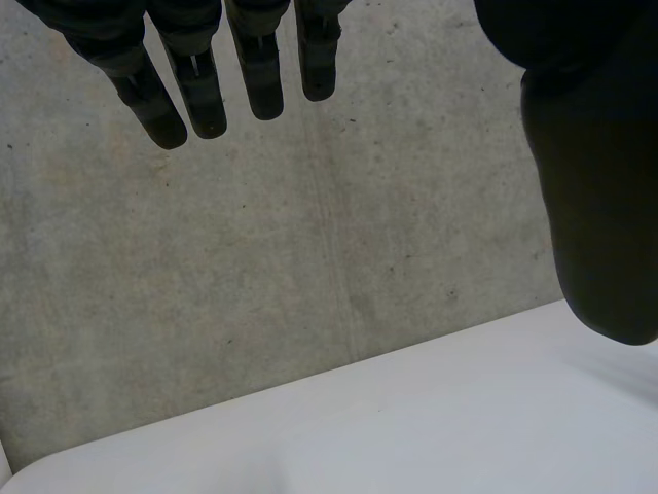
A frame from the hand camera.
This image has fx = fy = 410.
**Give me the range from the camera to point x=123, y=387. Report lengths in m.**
0.649 meters

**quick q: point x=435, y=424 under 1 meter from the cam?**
Yes

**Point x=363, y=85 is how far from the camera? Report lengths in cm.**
69.7 centimeters

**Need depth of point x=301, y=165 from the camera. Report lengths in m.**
0.684 meters

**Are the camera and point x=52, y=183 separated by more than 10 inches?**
Yes

